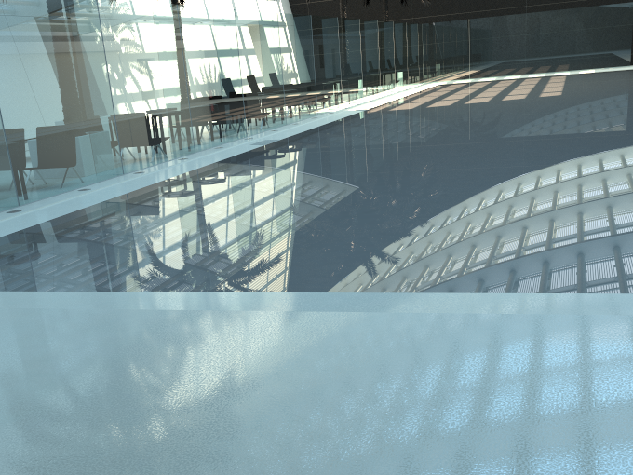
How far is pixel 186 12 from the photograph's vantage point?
16074 mm

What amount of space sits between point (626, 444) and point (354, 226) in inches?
198

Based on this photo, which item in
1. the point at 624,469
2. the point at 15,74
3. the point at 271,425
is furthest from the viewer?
the point at 15,74

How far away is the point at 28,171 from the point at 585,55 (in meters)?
32.9

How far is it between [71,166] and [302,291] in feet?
24.2

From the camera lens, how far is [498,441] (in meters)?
3.16

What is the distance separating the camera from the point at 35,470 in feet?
10.4

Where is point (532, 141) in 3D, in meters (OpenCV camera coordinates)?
(3.49, -1.51, 13.72)

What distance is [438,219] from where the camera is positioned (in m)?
7.95

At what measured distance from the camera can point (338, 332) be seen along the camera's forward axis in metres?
4.65

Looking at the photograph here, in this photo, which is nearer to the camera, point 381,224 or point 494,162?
point 381,224

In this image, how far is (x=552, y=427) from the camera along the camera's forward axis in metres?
3.24

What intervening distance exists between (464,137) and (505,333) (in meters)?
11.1

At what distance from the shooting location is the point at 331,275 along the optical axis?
616cm

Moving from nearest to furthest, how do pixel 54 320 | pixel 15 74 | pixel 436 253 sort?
1. pixel 54 320
2. pixel 436 253
3. pixel 15 74

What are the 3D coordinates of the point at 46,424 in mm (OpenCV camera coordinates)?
(-1258, 859, 3646)

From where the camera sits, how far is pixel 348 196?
9779 mm

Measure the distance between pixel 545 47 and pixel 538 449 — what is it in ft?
127

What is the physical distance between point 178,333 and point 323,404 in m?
1.51

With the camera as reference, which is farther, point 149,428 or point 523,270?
point 523,270

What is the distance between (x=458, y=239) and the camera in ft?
23.0

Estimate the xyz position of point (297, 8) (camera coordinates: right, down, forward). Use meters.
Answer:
(-1.01, -11.35, 43.60)

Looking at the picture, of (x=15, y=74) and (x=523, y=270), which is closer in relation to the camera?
(x=523, y=270)
